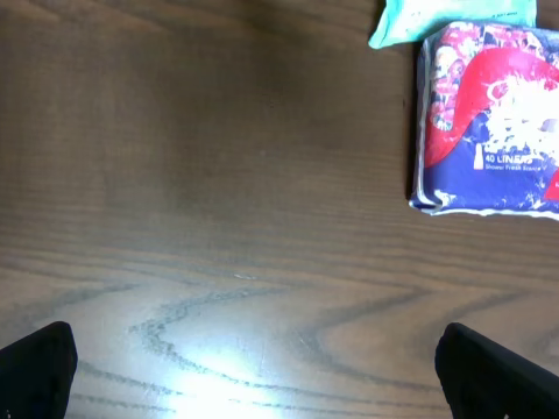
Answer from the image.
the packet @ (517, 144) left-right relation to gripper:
Right.
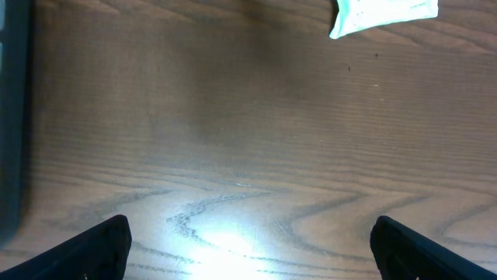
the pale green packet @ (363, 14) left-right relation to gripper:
Right.
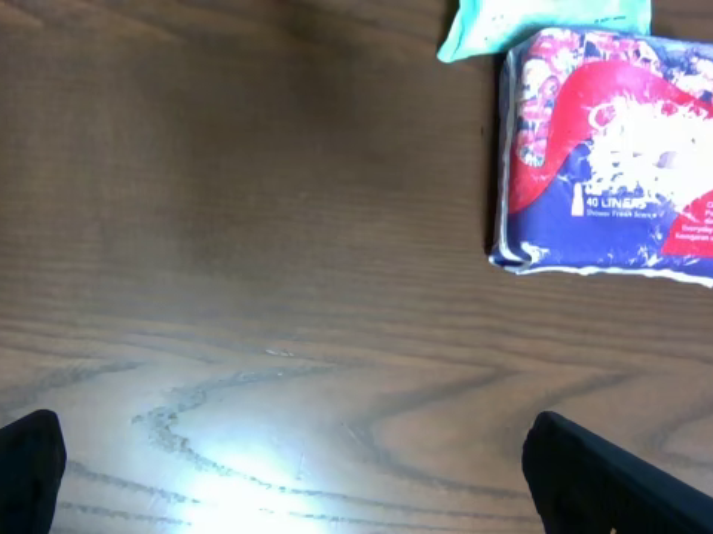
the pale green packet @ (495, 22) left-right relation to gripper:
Right.
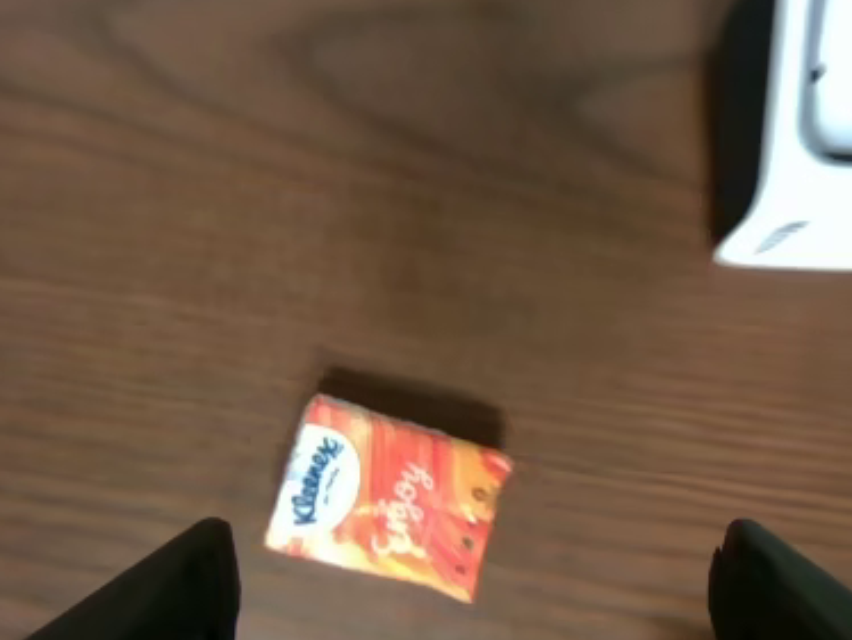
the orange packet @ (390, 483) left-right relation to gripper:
Left.
